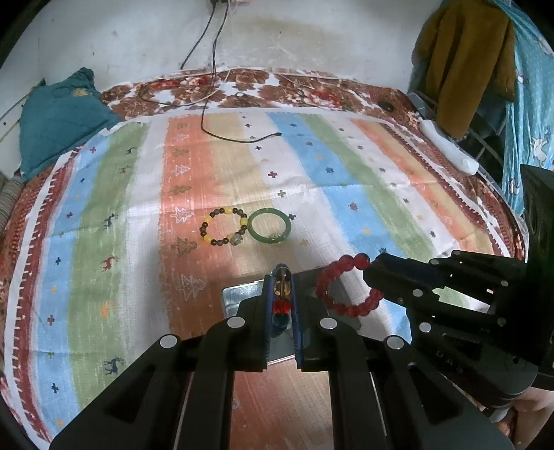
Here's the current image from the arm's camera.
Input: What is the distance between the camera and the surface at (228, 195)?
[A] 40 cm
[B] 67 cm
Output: A
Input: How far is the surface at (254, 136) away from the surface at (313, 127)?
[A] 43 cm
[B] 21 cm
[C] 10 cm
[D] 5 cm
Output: B
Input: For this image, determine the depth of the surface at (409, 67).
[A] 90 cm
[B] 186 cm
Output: A
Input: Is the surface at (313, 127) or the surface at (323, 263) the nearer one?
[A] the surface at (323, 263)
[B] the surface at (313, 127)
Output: A
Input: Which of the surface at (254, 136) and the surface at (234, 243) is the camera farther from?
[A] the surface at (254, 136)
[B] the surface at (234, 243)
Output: A
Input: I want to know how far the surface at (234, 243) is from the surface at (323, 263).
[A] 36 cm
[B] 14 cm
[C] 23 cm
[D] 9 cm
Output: B
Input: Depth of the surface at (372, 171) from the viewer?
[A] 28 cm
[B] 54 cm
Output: B
